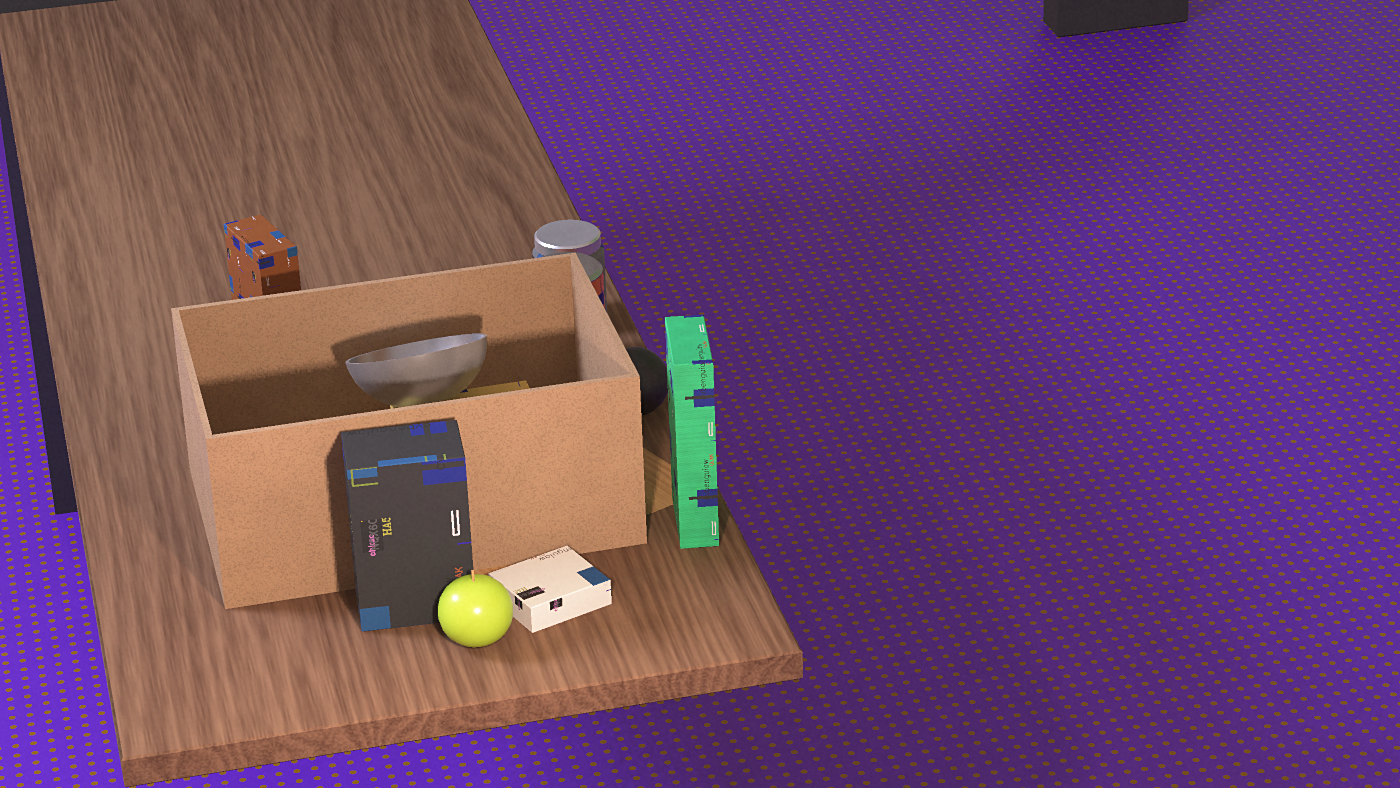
Question: Estimate, in the real 3D scene, the distance from the box at pixel (692, 431) to the bowl at pixel (420, 369). Use m.
Answer: 0.26

Question: Length of the straight line joining the spot at pixel (571, 406) and the spot at pixel (254, 402), in m?
Answer: 0.37

Question: Tell me the distance between the camera and the box at pixel (692, 431). Use m.
Answer: 2.99

Question: Which is farther away in this picture, the spot at pixel (725, 372) or the spot at pixel (387, 586)?
Answer: spot at pixel (725, 372)

